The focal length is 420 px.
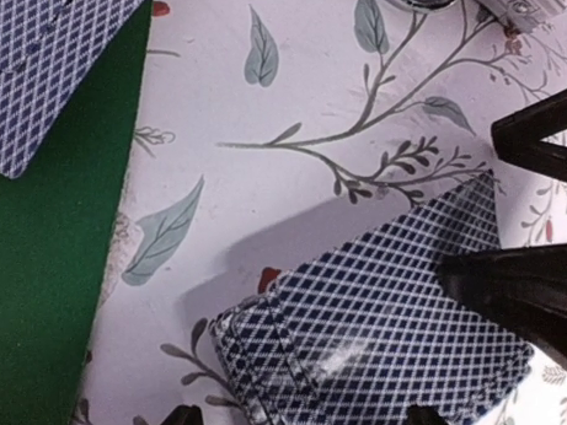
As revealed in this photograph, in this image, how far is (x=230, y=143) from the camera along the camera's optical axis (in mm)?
110

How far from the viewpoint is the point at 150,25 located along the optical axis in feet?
0.335

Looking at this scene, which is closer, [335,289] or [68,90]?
[68,90]

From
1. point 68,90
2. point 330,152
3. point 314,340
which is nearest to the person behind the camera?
point 68,90

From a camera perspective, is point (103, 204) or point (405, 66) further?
point (405, 66)

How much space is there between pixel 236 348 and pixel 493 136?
122 mm

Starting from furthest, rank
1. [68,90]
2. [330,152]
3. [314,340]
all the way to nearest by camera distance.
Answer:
[330,152] > [314,340] > [68,90]

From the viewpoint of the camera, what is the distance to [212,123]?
10.8cm

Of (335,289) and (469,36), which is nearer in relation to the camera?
(335,289)

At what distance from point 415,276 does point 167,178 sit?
73 mm

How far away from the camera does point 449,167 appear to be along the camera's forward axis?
0.459 feet

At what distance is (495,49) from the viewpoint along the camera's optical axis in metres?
0.162

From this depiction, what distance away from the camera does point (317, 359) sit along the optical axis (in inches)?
3.91

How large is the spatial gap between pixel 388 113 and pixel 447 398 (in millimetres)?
90

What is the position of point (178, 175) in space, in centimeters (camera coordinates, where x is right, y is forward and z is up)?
(-2.6, 10.4, 0.9)

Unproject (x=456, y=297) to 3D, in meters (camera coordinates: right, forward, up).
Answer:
(0.051, 0.114, -0.025)

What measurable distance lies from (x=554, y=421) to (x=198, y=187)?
189 millimetres

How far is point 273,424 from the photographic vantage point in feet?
0.304

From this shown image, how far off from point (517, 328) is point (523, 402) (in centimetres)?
7.0

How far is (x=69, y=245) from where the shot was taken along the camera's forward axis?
8.9 cm

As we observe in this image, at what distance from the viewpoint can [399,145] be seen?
5.18 inches

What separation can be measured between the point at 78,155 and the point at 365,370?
0.090 m

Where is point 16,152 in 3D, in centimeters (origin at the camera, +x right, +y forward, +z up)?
(-5.6, 7.6, 1.3)
